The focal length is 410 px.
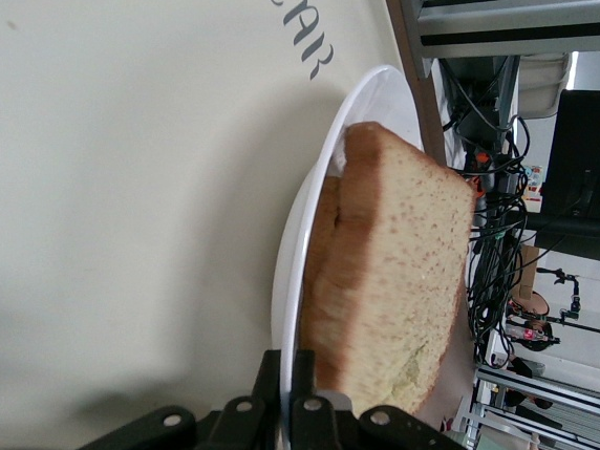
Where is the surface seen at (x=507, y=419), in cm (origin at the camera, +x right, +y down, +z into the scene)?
(52.5, 49.2, 100.9)

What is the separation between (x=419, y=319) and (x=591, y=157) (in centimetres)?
79.2

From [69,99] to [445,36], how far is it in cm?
30.6

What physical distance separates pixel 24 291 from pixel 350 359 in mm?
110

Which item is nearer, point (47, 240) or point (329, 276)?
point (47, 240)

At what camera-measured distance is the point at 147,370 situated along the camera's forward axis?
143 mm

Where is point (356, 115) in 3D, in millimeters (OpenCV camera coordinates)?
(27, -52, 191)

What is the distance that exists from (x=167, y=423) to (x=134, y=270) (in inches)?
1.91

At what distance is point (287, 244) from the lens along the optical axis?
0.164 m

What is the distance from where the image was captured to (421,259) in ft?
0.610

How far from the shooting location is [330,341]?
158 millimetres

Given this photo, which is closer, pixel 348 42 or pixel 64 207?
pixel 64 207

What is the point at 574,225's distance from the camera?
84.8 cm

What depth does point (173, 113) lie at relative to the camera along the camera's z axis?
138 mm

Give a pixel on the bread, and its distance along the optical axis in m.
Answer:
(404, 278), 0.177 m

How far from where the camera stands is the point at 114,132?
0.396 ft

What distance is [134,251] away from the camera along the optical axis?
0.434 ft

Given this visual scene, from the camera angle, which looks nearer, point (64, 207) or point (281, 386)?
point (64, 207)
